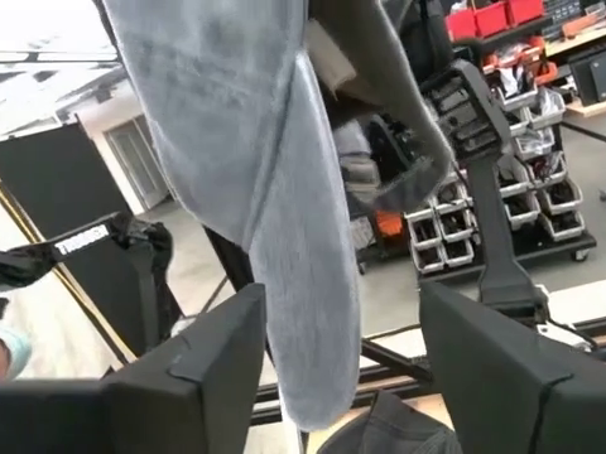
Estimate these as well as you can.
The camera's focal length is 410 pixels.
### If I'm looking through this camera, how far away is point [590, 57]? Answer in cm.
Around 192.9 cm.

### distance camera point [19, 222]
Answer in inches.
Roughly 88.4 in.

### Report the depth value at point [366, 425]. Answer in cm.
I'd say 56.9 cm.

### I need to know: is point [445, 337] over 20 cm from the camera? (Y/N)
N

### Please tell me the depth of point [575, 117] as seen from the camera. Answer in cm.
The depth is 200.0 cm.

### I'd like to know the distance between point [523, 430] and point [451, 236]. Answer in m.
Best guess: 2.424 m.

